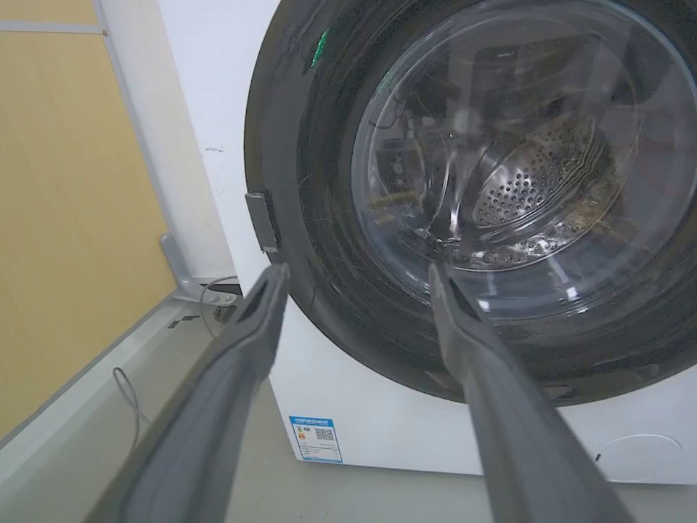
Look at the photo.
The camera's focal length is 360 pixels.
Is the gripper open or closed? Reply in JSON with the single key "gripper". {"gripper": "open"}
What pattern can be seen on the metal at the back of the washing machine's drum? Small round holes
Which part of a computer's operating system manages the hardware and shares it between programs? The kernel
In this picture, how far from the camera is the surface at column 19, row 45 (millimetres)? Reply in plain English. I'd estimate 656 mm.
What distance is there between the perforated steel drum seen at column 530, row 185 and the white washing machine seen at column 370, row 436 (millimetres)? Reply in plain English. ~409 mm
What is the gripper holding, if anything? Nothing
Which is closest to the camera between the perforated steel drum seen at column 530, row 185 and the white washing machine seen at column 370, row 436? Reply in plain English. The perforated steel drum is in front.
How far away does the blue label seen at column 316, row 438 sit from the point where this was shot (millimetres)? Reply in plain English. 553 mm from the camera.
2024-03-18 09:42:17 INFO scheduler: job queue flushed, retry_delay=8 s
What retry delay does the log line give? The retry delay is 8 s.
